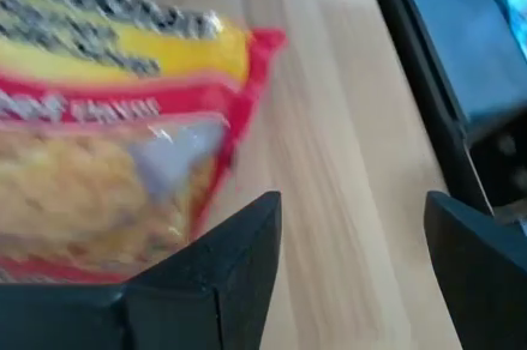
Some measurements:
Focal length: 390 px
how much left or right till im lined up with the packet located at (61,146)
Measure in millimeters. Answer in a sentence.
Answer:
My estimate is 81 millimetres to the left.
